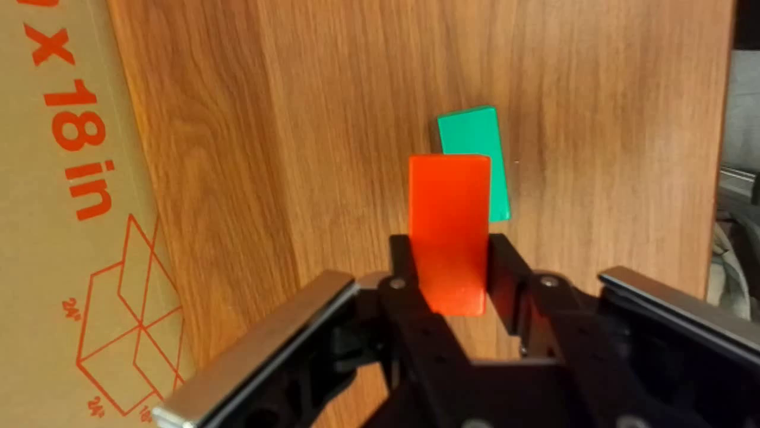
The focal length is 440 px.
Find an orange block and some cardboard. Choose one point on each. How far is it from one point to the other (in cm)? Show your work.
Orange block: at (449, 177), depth ~ 15.4 cm
Cardboard: at (96, 361), depth ~ 29.5 cm
Difference across the image ~ 24.4 cm
Depth difference = 29.5 - 15.4 = 14.1 cm
Distance = sqrt(difference across the image**2 + depth difference**2) = sqrt(24.4**2 + 14.1**2) = 28.2 cm
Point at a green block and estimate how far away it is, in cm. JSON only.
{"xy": [468, 126], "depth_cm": 25.1}
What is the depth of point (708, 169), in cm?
24.9
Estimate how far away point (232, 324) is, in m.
0.328
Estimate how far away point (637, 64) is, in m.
0.242
